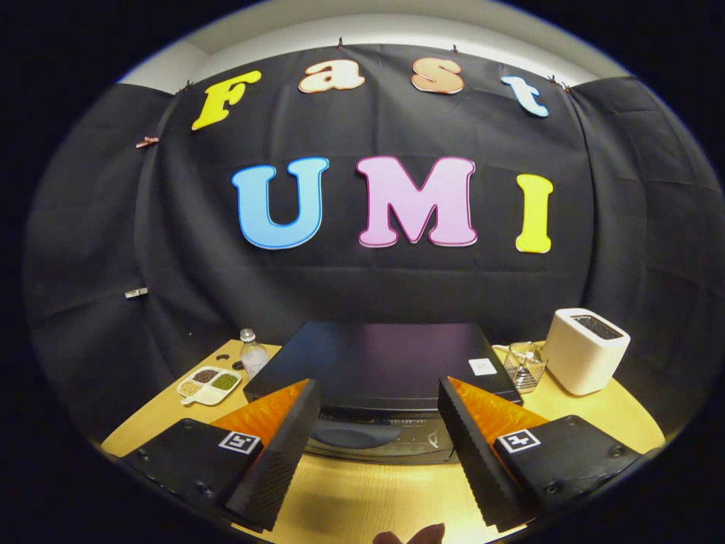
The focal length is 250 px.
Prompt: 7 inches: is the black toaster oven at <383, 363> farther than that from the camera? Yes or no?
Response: yes

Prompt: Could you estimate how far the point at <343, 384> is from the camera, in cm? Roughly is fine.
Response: 26

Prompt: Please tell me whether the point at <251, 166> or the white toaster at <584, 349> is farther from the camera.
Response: point at <251, 166>

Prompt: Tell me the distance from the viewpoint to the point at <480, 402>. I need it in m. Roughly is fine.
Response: 0.10

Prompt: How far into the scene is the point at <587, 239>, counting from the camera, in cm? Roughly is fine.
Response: 66

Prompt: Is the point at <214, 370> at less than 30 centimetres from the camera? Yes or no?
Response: no

